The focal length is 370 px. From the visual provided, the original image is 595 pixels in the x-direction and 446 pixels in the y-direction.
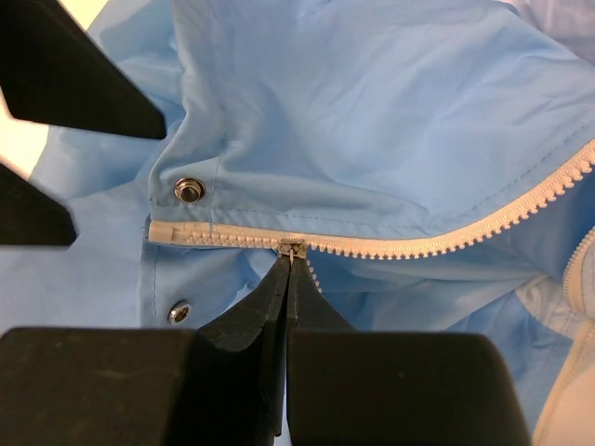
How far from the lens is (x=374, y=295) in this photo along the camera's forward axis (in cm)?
24.1

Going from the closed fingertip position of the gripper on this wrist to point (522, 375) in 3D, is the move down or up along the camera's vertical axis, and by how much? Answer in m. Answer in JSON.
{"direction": "down", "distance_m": 0.075}

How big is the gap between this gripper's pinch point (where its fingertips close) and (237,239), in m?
0.025

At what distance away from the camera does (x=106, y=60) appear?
0.161 metres

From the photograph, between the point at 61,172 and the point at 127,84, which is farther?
the point at 61,172

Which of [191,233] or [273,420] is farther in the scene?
[191,233]

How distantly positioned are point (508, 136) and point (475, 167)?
0.019m

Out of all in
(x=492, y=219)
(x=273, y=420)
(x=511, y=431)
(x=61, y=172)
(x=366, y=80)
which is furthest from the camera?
(x=61, y=172)

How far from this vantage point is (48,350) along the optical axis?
0.107 feet

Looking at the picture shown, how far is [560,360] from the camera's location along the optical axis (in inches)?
8.48

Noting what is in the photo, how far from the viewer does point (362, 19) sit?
0.210 meters

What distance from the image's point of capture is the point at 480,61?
0.174 metres

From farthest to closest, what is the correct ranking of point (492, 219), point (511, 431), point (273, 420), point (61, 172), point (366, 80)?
point (61, 172) > point (366, 80) > point (492, 219) > point (273, 420) > point (511, 431)

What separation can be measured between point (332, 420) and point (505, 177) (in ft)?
0.483

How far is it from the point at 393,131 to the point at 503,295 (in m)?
0.125

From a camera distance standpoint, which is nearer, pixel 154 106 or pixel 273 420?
pixel 273 420

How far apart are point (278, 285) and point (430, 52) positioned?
148mm

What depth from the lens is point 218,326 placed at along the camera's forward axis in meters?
0.079

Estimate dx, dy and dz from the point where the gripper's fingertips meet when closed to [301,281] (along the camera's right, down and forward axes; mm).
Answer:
(5, 0, -35)

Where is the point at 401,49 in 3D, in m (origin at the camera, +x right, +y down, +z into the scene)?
(0.051, -0.092, 0.195)

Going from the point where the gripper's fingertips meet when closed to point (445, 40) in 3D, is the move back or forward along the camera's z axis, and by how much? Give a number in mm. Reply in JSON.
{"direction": "forward", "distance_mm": 34}

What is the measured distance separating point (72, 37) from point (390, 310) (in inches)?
8.82

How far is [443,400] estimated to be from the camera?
0.030 metres

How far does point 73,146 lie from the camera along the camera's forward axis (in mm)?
289

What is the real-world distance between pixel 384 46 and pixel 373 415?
0.208m

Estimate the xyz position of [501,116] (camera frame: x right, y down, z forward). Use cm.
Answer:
(8.6, -4.6, 15.9)

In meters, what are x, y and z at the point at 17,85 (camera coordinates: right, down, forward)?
(-0.129, -0.061, 0.161)
